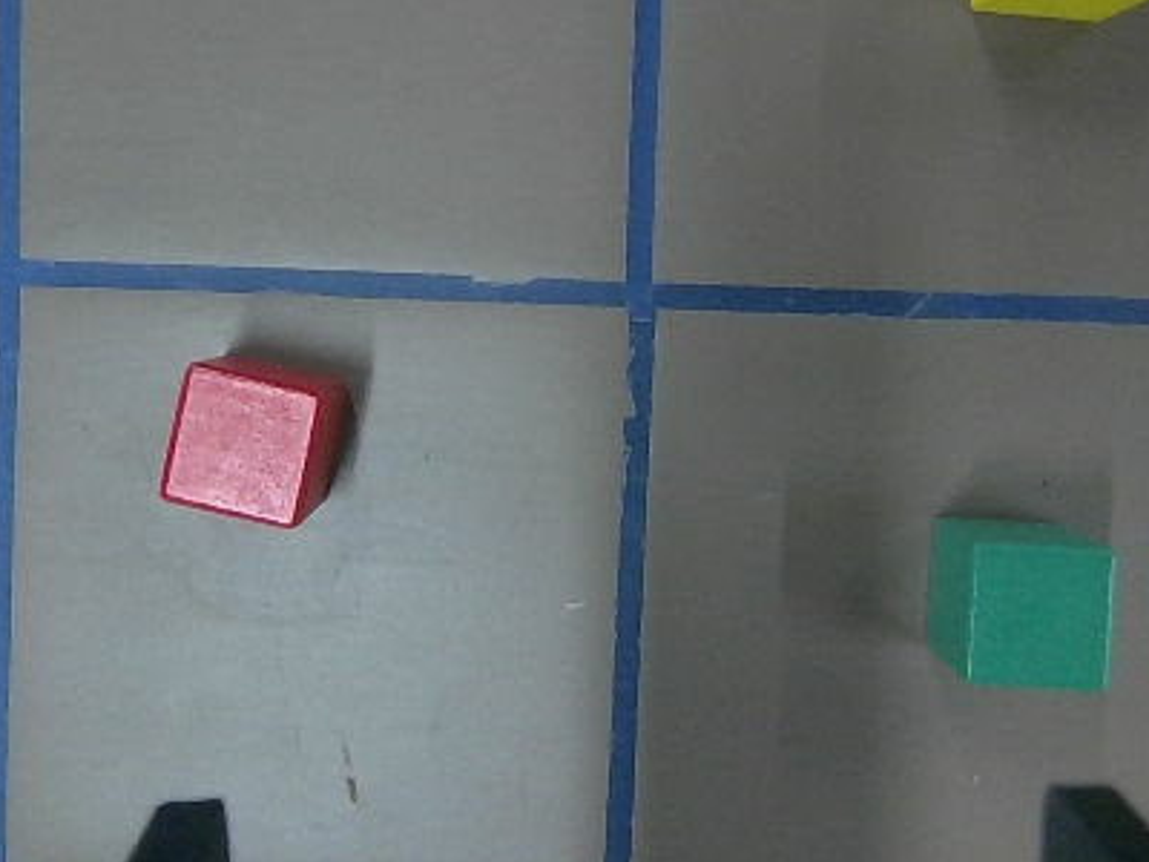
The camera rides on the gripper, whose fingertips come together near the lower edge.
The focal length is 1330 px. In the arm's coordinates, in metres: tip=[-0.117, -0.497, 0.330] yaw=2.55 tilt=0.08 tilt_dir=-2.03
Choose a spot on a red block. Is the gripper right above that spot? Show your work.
Red block: at (257, 438)
Going straight down, the gripper lands at: (573, 464)
Error right in the image ≈ -0.107 m
Error up in the image ≈ 0.018 m
Image right, in the arm's axes = (cos(yaw), sin(yaw)) = (cos(2.55), sin(2.55)) = (-0.830, 0.558)
Image up, in the arm's axes = (-sin(yaw), cos(yaw)) = (-0.558, -0.830)
Move = error right × image right + error up × image up = -0.107 × (-0.830, 0.558) + 0.018 × (-0.558, -0.830) = (0.079, -0.075) m
Target = tip + move = (-0.117, -0.497) + (0.079, -0.075) = (-0.038, -0.572) m
Distance to move = √(0.079² + (-0.075)²) = 0.109 m
Lined up (within 0.02 m)? 0.109 ≥ 0.02, so no
